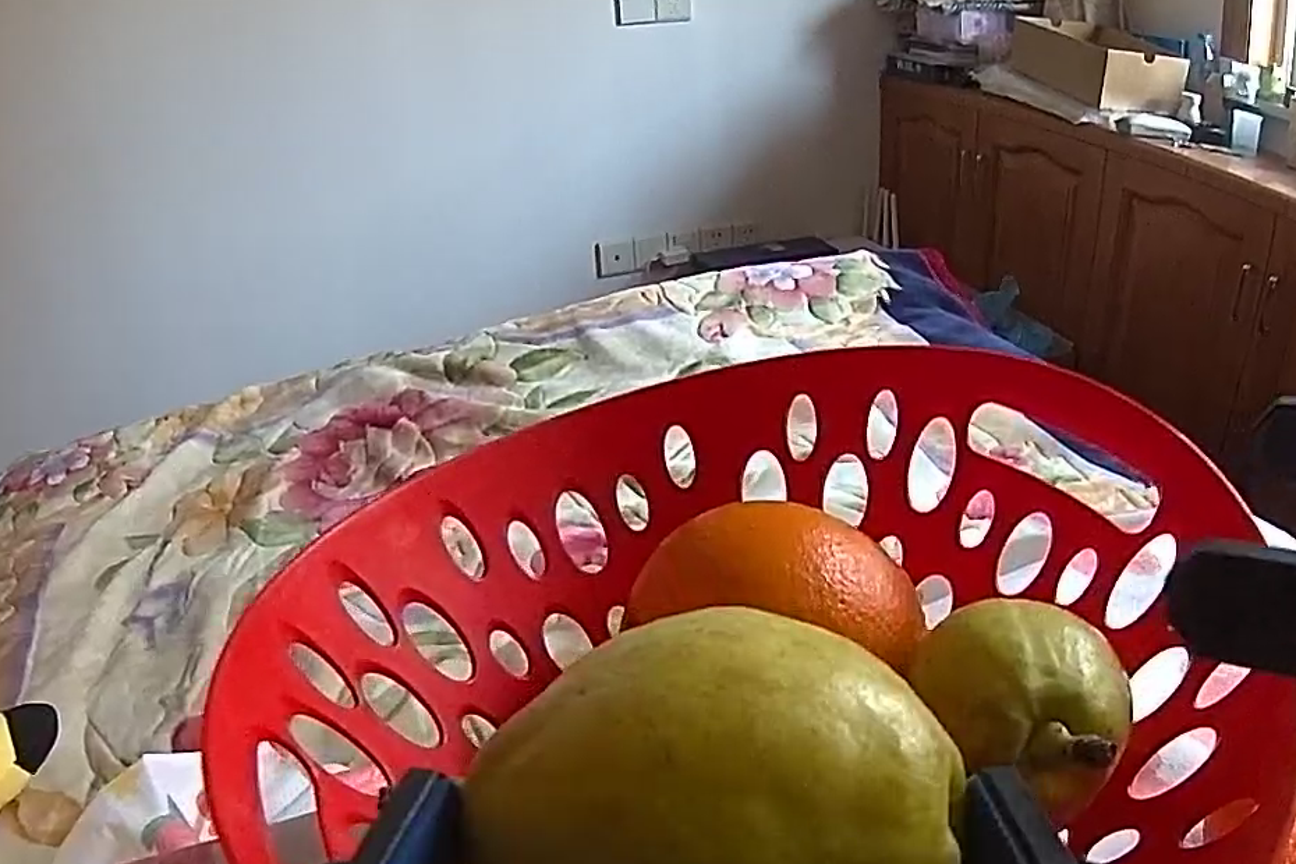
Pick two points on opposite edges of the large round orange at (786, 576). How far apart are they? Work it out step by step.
True size ≈ 7.0 cm
Endpoints: (653, 554), (918, 598)
Size in the image = √((918 − 653)² + (598 − 554)²) = 269 px
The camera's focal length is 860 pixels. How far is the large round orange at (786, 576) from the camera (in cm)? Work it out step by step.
Depth = focal length × true size ÷ size in the image = 860 × 7.0 ÷ 269 = 22.4 cm
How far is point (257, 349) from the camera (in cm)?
167.3
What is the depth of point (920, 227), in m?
1.94
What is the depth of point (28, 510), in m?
0.81
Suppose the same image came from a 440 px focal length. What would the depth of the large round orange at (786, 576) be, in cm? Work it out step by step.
Depth = focal length × true size ÷ size in the image = 440 × 7.0 ÷ 269 = 11.4 cm
